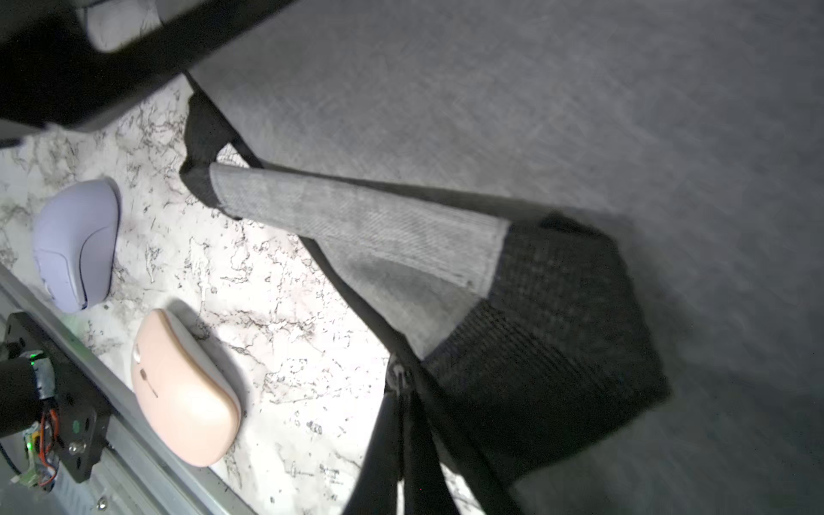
Prompt: For the pink mouse at (182, 387), is its width over 8 cm? Reply YES or NO.
Response: NO.

Prompt: In terms of distance to the camera, which is greater: the lavender mouse at (76, 244) or the handle at (355, 222)? Tell me briefly.
Response: Farther: the lavender mouse

Prompt: What length does the pink mouse at (182, 387) have? Tell me briefly.
Response: Approximately 10.1 cm.

